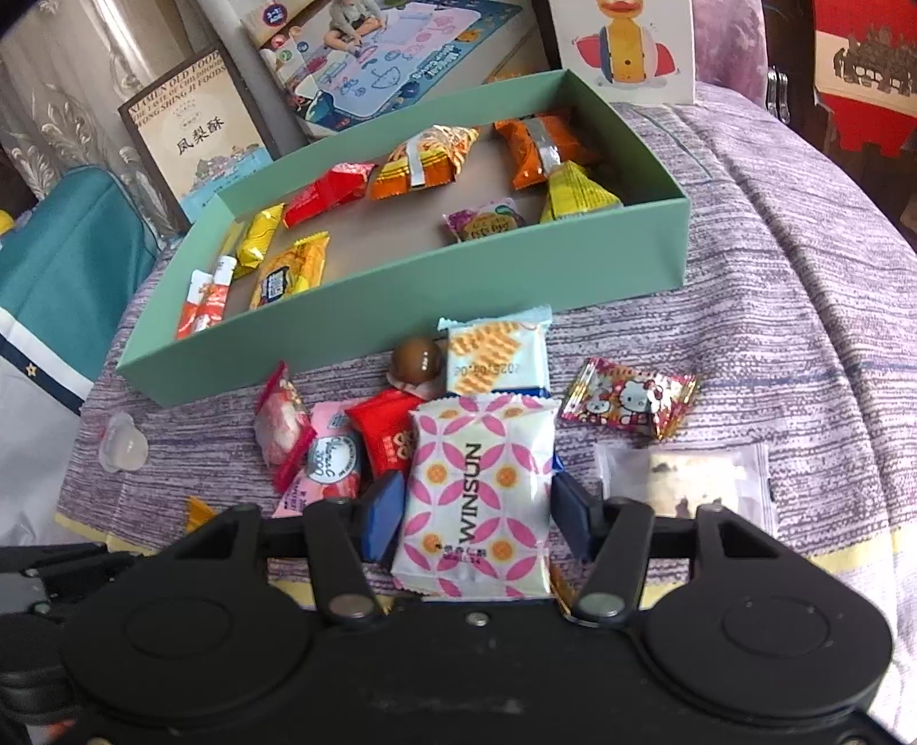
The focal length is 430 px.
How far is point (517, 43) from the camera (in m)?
0.36
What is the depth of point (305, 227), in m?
0.35
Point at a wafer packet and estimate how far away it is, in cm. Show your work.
Location: (496, 359)
Endpoints: (446, 352), (546, 351)
Apparent span = sqrt((546 - 446)**2 + (352 - 351)**2) = 100 px
Real span ~ 4.6 cm
Distance from the camera = focal length * real span / apparent span = 430 * 4.6 / 100 = 19.8 cm
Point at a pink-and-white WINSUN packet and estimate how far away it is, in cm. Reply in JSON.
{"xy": [482, 459], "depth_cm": 13.9}
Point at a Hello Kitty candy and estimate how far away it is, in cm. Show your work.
Location: (628, 399)
Endpoints: (621, 432), (633, 368)
Apparent span = sqrt((633 - 621)**2 + (432 - 368)**2) = 65 px
Real span ~ 2.8 cm
Distance from the camera = focal length * real span / apparent span = 430 * 2.8 / 65 = 18.5 cm
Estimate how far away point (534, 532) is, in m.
0.12
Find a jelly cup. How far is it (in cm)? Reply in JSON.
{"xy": [124, 447], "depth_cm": 23.5}
